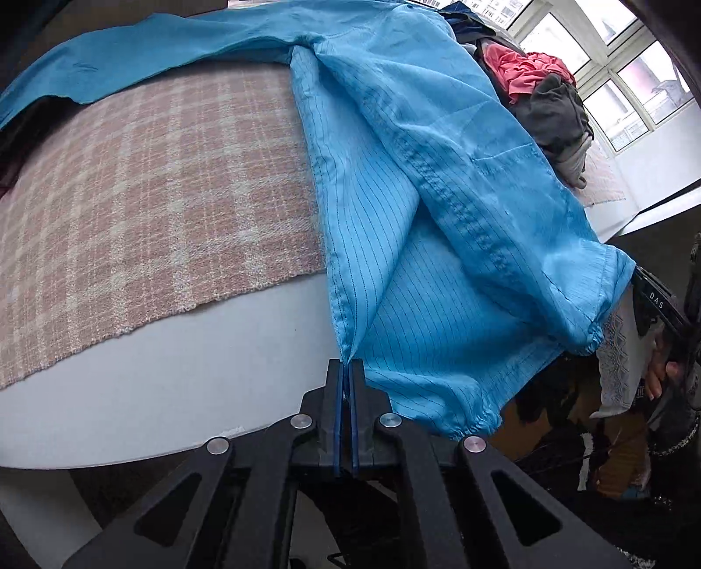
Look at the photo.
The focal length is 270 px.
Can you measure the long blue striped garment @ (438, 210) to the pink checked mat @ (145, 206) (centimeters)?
20.8 cm
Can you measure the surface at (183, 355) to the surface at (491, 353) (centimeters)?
20.2 cm
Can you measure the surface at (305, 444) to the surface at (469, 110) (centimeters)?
30.3 cm
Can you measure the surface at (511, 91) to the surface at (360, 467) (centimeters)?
51.9 cm
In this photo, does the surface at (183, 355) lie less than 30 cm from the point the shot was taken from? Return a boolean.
true
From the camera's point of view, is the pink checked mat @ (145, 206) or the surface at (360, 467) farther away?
the pink checked mat @ (145, 206)
